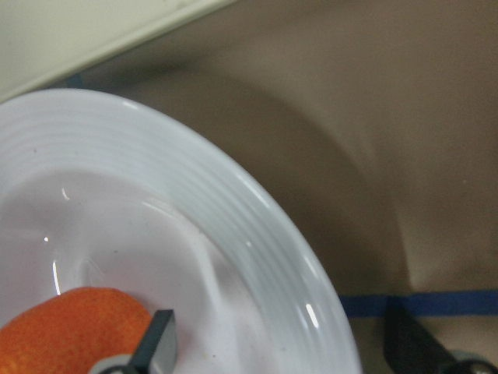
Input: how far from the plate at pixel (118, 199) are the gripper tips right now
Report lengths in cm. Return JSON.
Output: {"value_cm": 8.7}
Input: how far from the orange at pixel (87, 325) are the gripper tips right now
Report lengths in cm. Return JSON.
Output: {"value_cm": 7.9}
